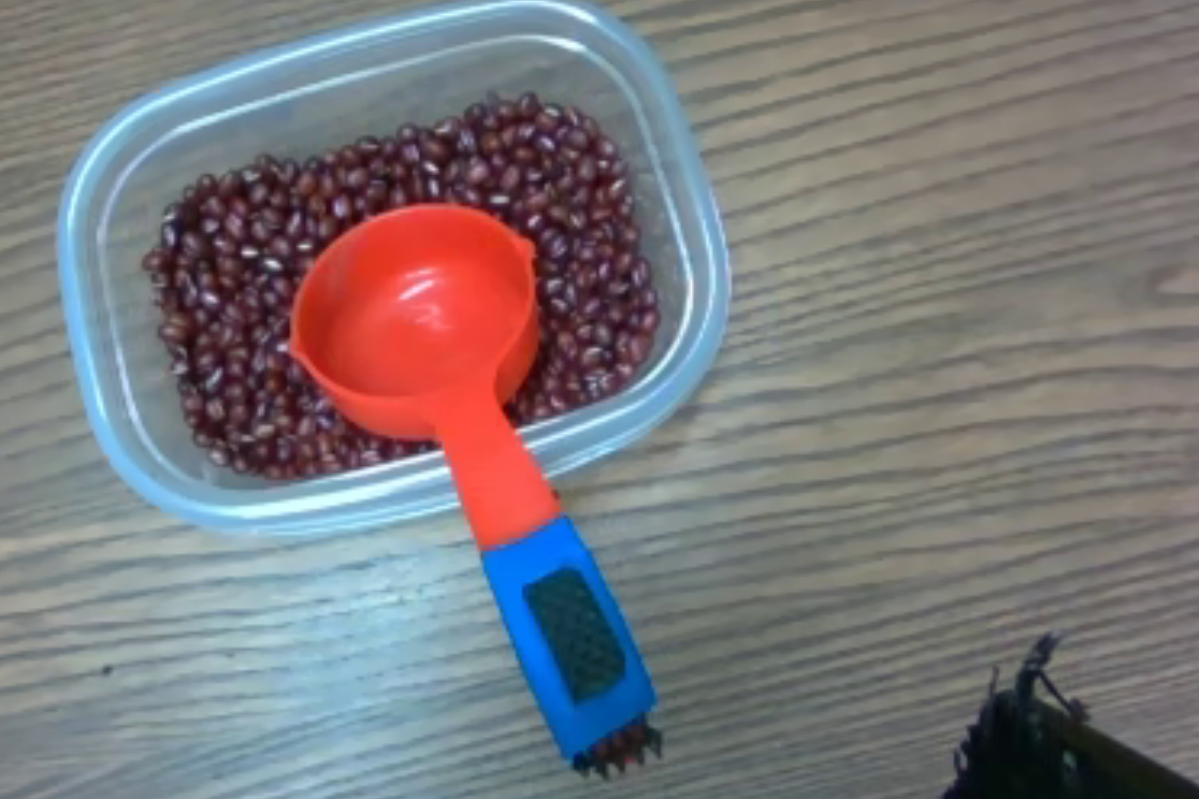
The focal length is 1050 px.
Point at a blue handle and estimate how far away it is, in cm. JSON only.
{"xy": [581, 658], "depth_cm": 20.7}
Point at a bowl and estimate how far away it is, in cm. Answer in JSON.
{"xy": [388, 72], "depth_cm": 27.1}
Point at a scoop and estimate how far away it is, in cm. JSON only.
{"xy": [417, 288], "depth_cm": 29.4}
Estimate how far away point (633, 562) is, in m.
0.31
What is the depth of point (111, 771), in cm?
30.9
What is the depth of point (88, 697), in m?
0.31
